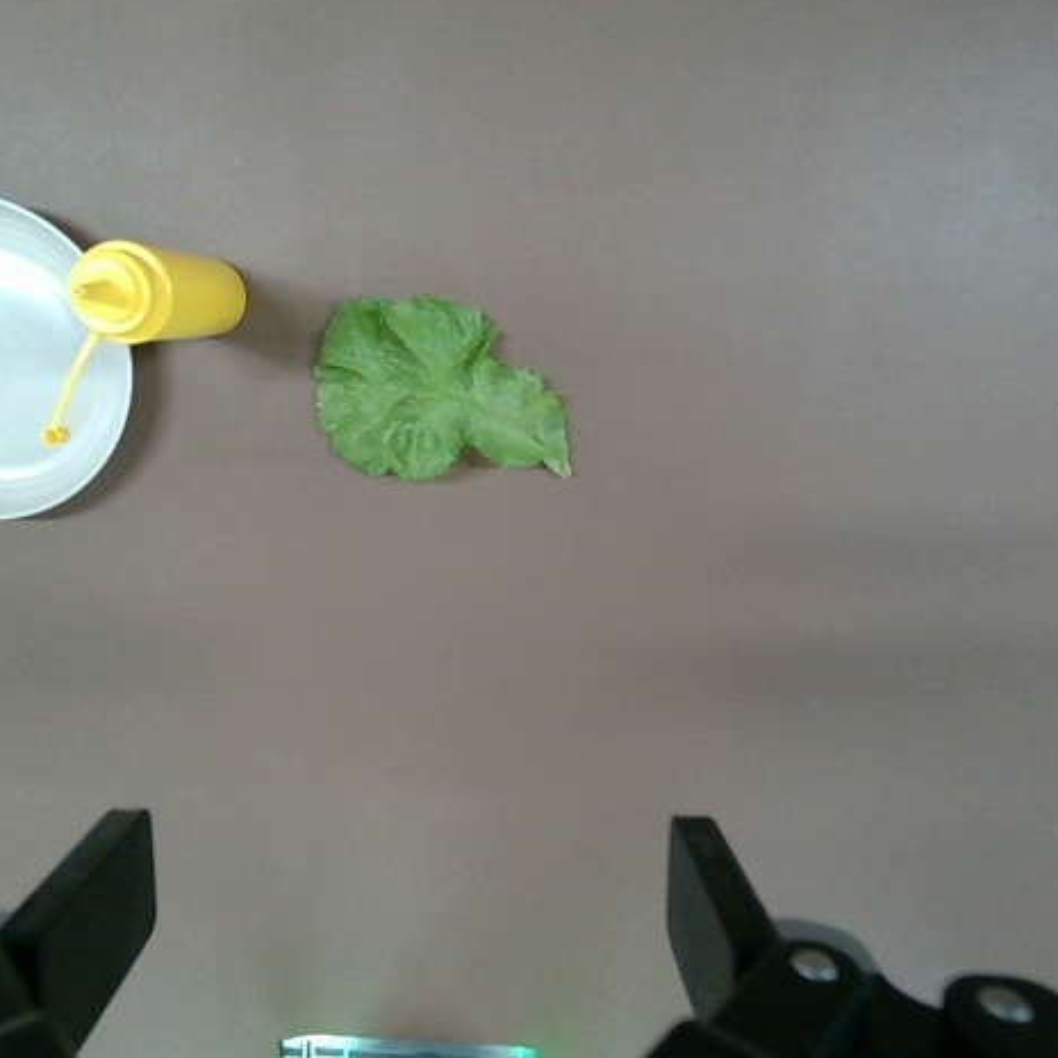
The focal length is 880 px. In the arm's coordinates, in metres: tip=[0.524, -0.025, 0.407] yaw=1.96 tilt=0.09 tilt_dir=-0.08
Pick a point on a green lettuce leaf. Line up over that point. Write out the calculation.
Green lettuce leaf: pixel (412, 385)
Spot straight below the gripper: (479, 484)
Error right in the image ≈ -0.040 m
Error up in the image ≈ 0.064 m
Image right, in the arm's axes = (cos(yaw), sin(yaw)) = (cos(1.96), sin(1.96)) = (-0.379, 0.925)
Image up, in the arm's axes = (-sin(yaw), cos(yaw)) = (-0.925, -0.379)
Move = error right × image right + error up × image up = -0.040 × (-0.379, 0.925) + 0.064 × (-0.925, -0.379) = (-0.044, -0.061) m
New position = tip + move = (0.524, -0.025) + (-0.044, -0.061) = (0.480, -0.086) m
Distance to move = √((-0.044)² + (-0.061)²) = 0.075 m
Lined up already (within 0.02 m)? 0.075 ≥ 0.02, so no
